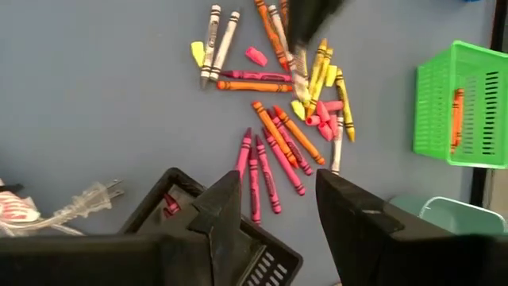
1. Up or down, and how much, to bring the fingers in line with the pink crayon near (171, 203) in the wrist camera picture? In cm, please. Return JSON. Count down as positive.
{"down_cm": 9}
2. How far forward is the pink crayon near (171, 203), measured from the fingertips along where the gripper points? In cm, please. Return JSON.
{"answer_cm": 12}
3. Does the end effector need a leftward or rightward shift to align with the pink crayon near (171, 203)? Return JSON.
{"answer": "left"}
